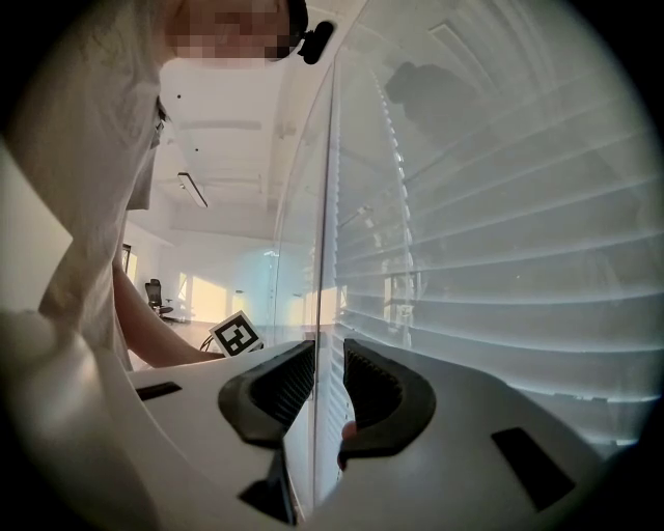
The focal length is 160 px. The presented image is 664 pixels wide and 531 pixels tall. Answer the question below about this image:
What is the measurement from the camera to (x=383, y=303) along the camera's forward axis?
0.164 m

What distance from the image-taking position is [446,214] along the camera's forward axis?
0.332 ft

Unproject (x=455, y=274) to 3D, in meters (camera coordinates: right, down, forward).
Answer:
(0.090, 0.008, 0.094)

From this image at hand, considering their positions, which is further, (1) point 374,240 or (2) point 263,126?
(2) point 263,126

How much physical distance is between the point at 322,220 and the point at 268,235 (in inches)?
175.69

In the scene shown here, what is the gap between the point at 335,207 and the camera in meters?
0.284

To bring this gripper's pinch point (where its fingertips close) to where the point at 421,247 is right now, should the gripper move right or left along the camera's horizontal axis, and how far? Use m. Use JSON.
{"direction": "right", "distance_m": 0.087}

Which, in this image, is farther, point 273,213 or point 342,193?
point 273,213

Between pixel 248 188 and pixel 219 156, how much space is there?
1.115 meters

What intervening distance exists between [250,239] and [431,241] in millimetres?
4677

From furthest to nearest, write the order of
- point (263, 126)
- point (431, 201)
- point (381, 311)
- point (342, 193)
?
point (263, 126), point (342, 193), point (381, 311), point (431, 201)

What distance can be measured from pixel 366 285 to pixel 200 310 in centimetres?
499.3

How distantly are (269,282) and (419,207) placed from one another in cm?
451.2

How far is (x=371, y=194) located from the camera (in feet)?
0.635

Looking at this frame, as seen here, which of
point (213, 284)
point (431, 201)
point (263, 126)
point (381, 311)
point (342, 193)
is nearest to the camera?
point (431, 201)

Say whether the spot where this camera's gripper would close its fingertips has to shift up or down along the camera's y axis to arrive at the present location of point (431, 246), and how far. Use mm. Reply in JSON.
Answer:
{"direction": "up", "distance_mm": 67}

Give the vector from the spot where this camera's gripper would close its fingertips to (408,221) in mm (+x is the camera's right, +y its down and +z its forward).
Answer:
(82, -94, 33)

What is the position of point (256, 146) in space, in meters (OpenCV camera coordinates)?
(-1.242, -1.991, 2.156)

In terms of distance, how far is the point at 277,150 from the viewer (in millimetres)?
2282

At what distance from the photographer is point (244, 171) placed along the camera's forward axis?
9.004ft

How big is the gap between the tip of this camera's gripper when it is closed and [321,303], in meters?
0.161

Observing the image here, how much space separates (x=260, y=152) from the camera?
2.300 meters

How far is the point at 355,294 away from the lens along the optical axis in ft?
0.697

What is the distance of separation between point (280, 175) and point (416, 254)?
3.564 metres

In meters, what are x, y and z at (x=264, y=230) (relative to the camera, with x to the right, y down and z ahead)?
(-1.906, -0.955, 4.289)

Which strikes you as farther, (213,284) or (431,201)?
(213,284)

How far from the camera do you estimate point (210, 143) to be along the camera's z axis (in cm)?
188.1
